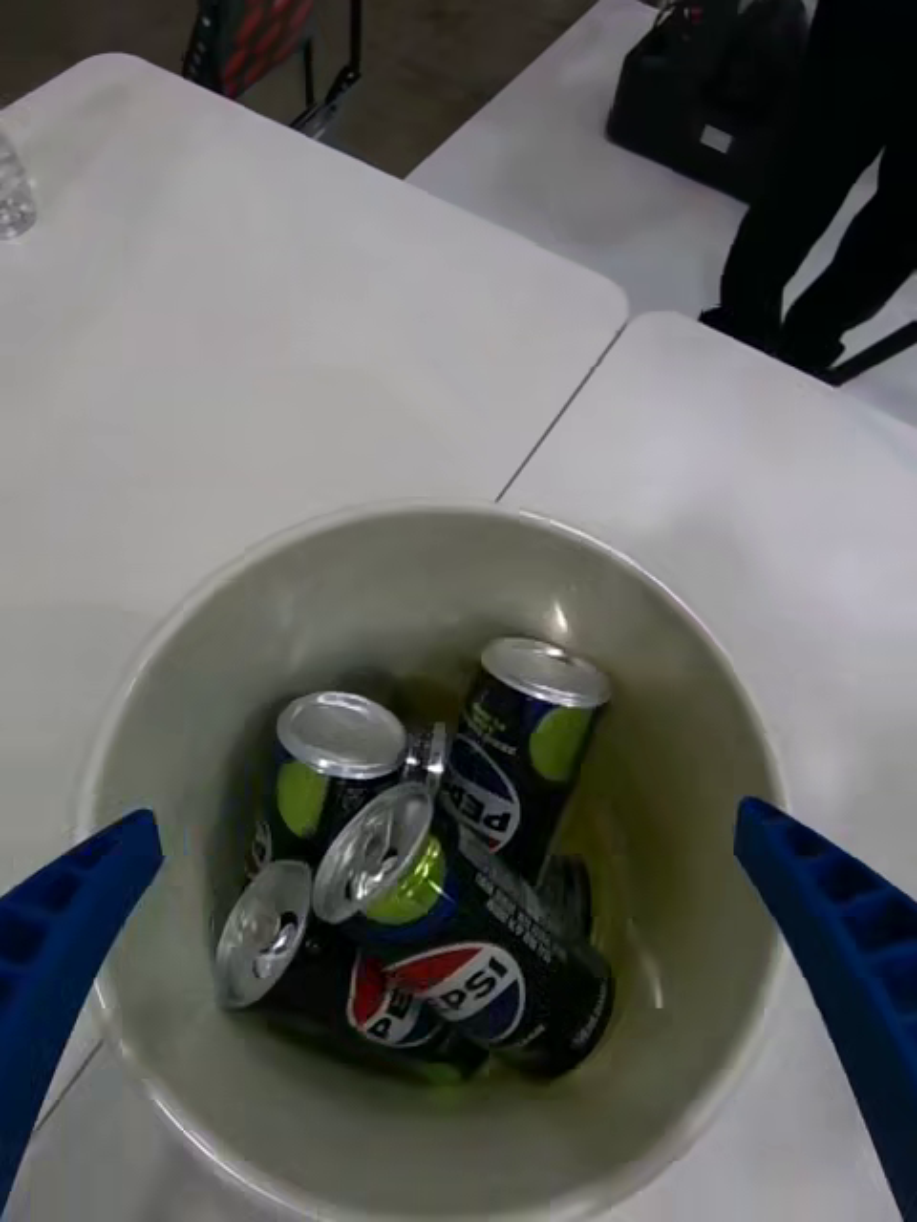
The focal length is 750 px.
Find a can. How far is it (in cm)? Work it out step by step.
Pixel: (438, 913)
Opposite edges: (345, 828), (591, 1048)
Apparent size = √((591 − 345)² + (1048 − 828)²) = 330 px
True size ≈ 11.0 cm
Distance = focal length × true size / apparent size = 750 × 11.0 / 330 = 25.0 cm
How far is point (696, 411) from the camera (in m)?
0.58
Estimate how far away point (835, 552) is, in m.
0.54
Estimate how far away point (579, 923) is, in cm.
29.1
